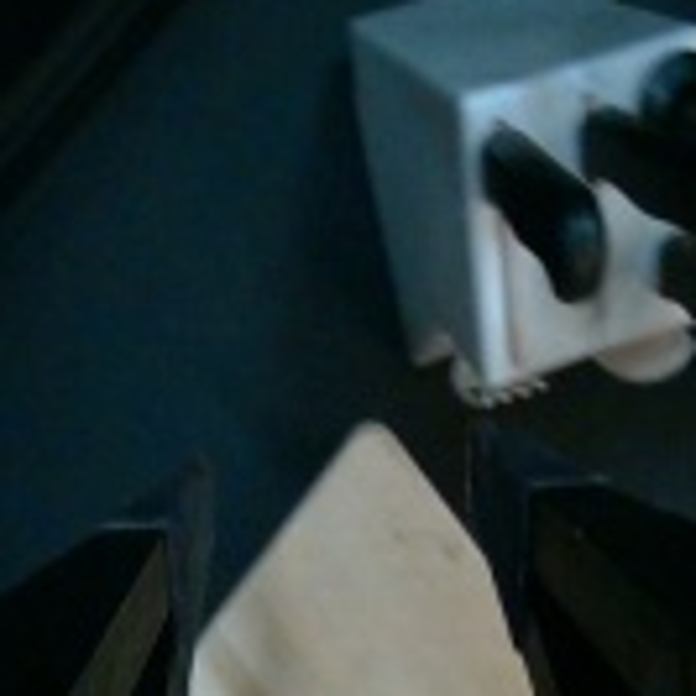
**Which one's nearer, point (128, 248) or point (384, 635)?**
point (384, 635)

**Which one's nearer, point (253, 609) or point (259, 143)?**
point (253, 609)

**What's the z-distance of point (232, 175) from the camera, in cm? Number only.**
35.3

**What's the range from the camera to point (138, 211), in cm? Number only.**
35.0

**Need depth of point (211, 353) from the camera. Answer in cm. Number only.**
34.5

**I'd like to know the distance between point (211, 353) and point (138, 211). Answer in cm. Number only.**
5.6

